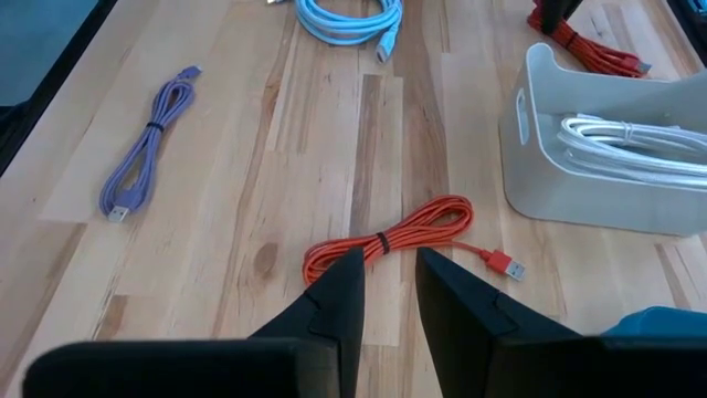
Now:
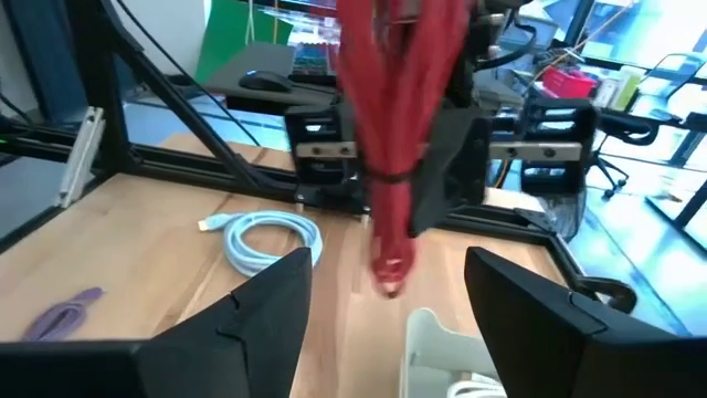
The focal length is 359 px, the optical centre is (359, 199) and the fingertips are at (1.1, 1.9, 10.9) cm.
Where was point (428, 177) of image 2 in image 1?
out of view
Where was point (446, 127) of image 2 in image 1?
out of view
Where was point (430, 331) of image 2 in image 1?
[543, 71]
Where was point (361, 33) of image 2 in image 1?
out of view
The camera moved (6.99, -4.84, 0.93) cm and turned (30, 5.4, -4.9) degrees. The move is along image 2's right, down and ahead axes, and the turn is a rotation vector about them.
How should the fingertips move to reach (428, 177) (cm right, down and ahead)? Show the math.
Match in image 1: out of view, so can't triangulate
Estimated depth: about 15.8 cm
Right of the camera = (x - centre x) * depth / focal length = (428 - 359) * 15.8 / 359 = 3.0 cm
Down from the camera = (y - centre y) * depth / focal length = (177 - 199) * 15.8 / 359 = -1.0 cm
From the fingertips = (right, down, depth) - fingertips = (3.0, -1.0, 15.8) - (1.1, 1.9, 10.9) = (1.9, -2.9, 4.9) cm
Between the fingers? no
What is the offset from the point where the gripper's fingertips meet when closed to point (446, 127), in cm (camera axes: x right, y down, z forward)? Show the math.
Match in image 1: out of view, so can't triangulate
Estimated depth: about 18.2 cm
Right of the camera = (x - centre x) * depth / focal length = (446 - 359) * 18.2 / 359 = 4.4 cm
Down from the camera = (y - centre y) * depth / focal length = (127 - 199) * 18.2 / 359 = -3.7 cm
From the fingertips = (right, down, depth) - fingertips = (4.4, -3.7, 18.2) - (1.1, 1.9, 10.9) = (3.3, -5.6, 7.3) cm
Between the fingers? no
